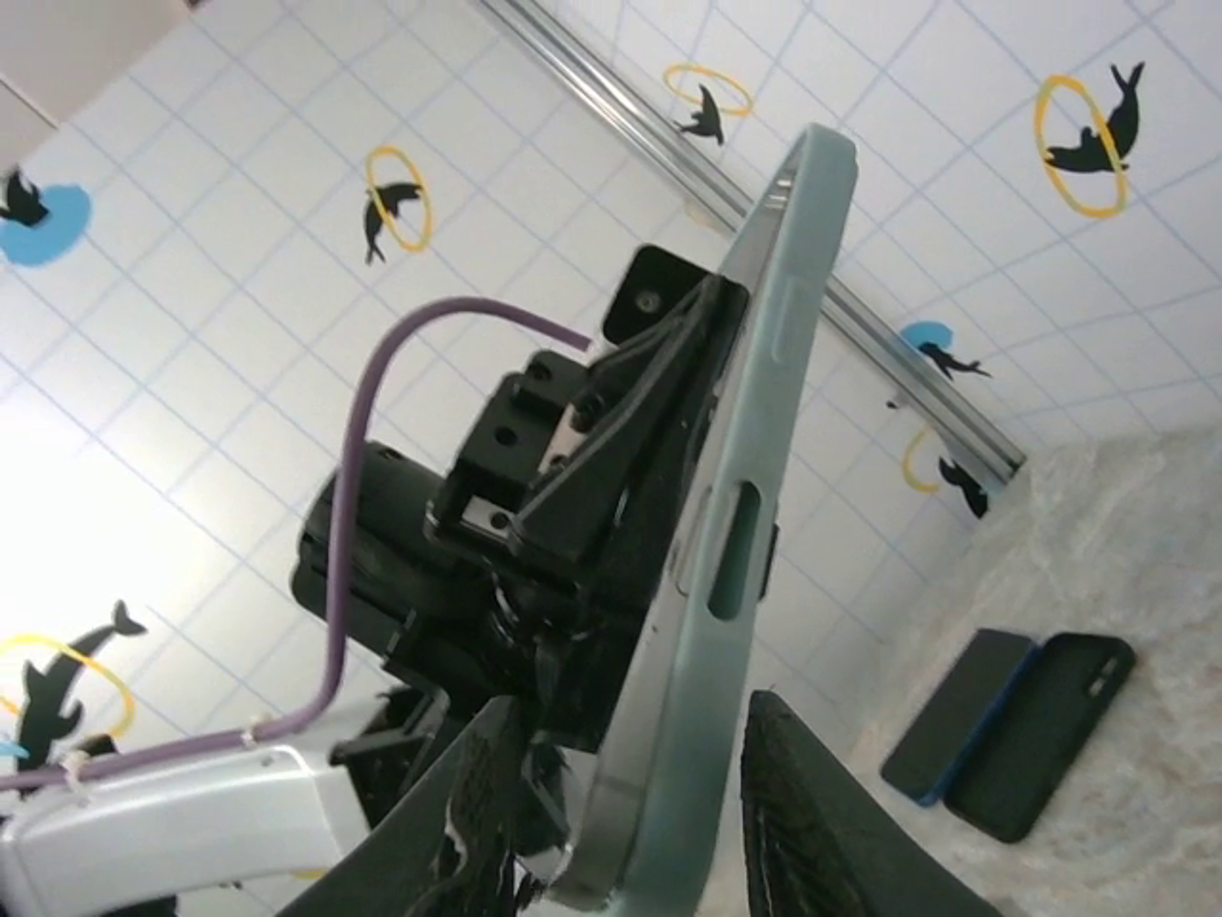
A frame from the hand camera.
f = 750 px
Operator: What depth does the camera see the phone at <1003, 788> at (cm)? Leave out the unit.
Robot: 46.7
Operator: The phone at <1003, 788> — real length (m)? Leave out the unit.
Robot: 0.150
